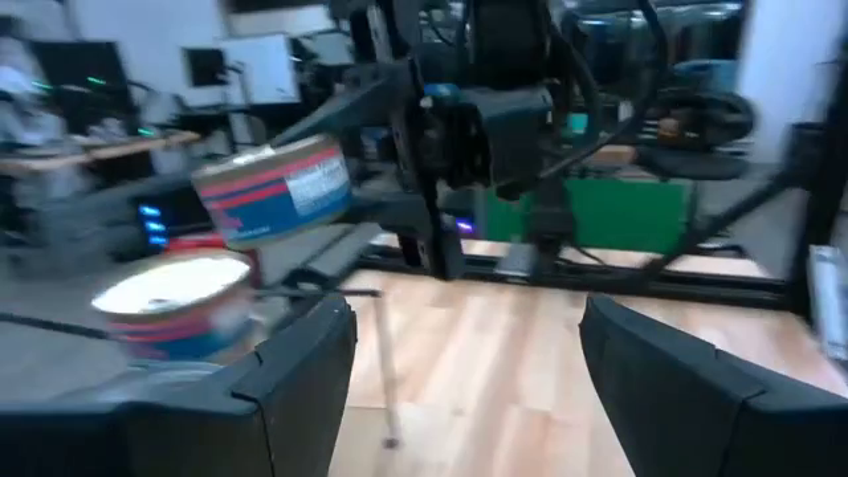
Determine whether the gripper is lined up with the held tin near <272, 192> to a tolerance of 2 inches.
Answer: No
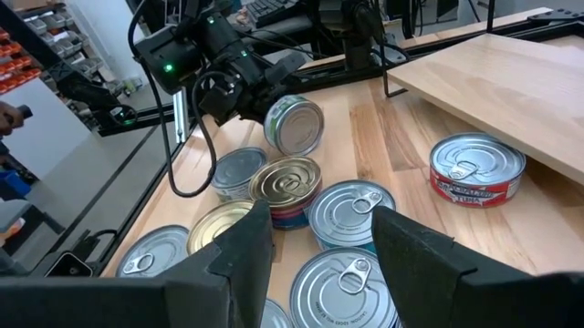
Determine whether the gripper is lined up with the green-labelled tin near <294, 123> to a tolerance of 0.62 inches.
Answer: No
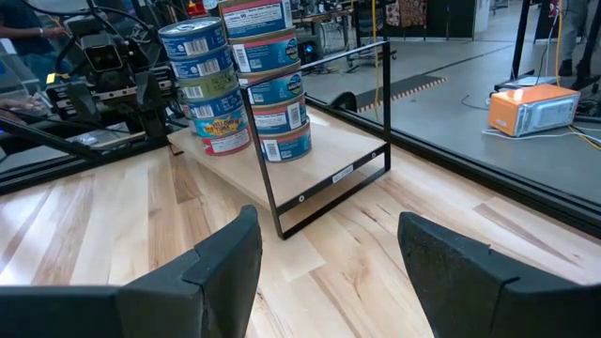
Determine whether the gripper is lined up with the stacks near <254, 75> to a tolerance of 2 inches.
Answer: No
